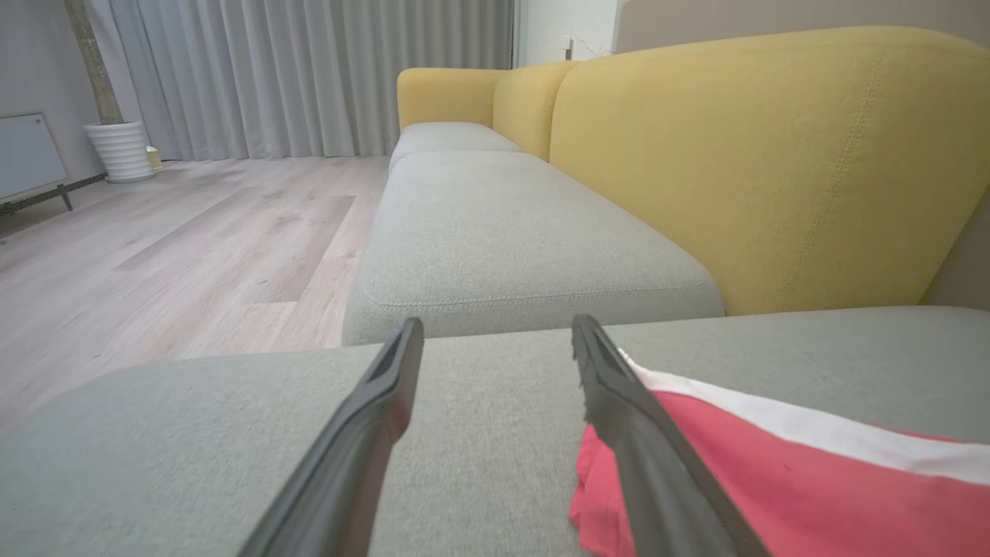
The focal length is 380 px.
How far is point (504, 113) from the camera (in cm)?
212.5
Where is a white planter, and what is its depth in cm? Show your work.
Location: (121, 150)
Endpoints: (100, 156), (145, 145)
Apparent size = √((145 − 100)² + (156 − 145)²) = 46 px
Physical size ≈ 27.6 cm
Depth = focal length × physical size / apparent size = 380 × 27.6 / 46 = 228.0 cm
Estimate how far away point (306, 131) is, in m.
3.222
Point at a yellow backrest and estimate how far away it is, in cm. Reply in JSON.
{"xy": [773, 171], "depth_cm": 51.8}
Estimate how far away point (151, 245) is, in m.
1.475
